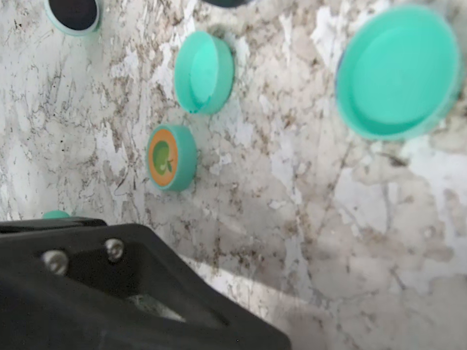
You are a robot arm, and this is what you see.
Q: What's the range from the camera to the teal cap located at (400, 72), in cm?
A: 7.4 cm
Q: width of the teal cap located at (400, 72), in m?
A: 0.026 m
